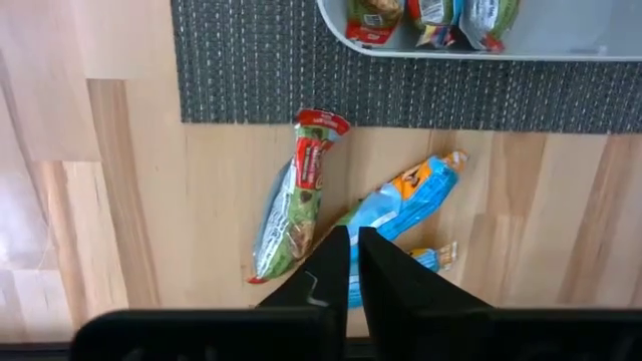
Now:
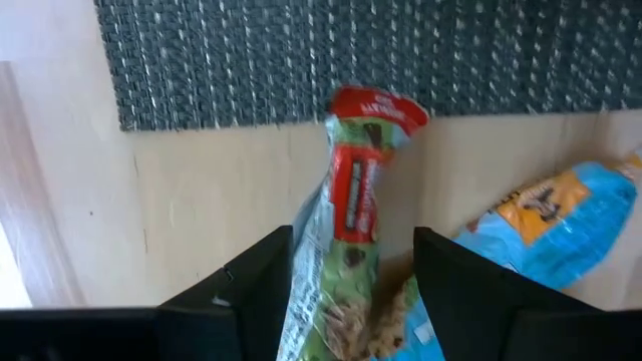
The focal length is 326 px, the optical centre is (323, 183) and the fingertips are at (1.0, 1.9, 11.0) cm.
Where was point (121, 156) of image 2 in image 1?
[179, 136]
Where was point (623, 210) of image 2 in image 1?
[446, 182]
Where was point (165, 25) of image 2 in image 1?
[212, 66]
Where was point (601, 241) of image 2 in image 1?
[437, 198]
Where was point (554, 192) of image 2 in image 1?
[418, 171]
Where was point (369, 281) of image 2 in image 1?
[314, 211]
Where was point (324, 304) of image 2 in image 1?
[289, 225]
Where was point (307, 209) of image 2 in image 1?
[283, 172]
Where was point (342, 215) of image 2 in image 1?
[300, 173]
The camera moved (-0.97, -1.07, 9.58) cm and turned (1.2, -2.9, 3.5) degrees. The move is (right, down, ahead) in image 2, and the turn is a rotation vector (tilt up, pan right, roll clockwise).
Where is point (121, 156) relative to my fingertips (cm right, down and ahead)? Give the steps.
Match in image 1: (179, 136)
Lens distortion: small
With the camera's turn undone = (179, 136) rotated by (-1.2, 2.9, -3.5) degrees = (196, 152)
Parallax in x = 196 - 121 = 75 px
Pixels from centre = 196 - 323 = -127 px
Depth = (focal length × move right - pixels from centre × move ahead) / parallax = (326 × (-0.97) - (-127) × 9.58) / 75 = (-316.22 - (-1216.66)) / 75 = 900.44 / 75 = 12.0 cm
Right of the camera = (x - centre x) × depth / focal length = (121 - 323) × 12.0 / 326 = -7.4 cm
Down from the camera = (y - centre y) × depth / focal length = (156 - 183) × 12.0 / 326 = -1.0 cm
Offset = (right, down, depth) - fingertips = (-7.4, -1.0, 12.0) - (1.0, 1.9, 11.0) = (-8.4, -2.9, 1.0) cm
If I closed now, would that point be between the fingertips? no
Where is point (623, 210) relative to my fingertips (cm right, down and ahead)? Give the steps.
Match in image 1: (446, 182)
Lens distortion: small
With the camera's turn undone = (446, 182) rotated by (-1.2, 2.9, -3.5) degrees = (465, 181)
Parallax in x = 465 - 623 = -158 px
Pixels from centre = 465 - 323 = 142 px
Depth = (focal length × move right - pixels from centre × move ahead) / parallax = (326 × (-0.97) - 142 × 9.58) / (-158) = (-316.22 - 1360.36) / (-158) = -1676.58 / (-158) = 10.6 cm
Right of the camera = (x - centre x) × depth / focal length = (623 - 323) × 10.6 / 326 = 9.8 cm
Down from the camera = (y - centre y) × depth / focal length = (210 - 183) × 10.6 / 326 = 0.9 cm
Offset = (right, down, depth) - fingertips = (9.8, 0.9, 10.6) - (1.0, 1.9, 11.0) = (8.8, -1.0, -0.4) cm
If I closed now, would that point be between the fingertips? no
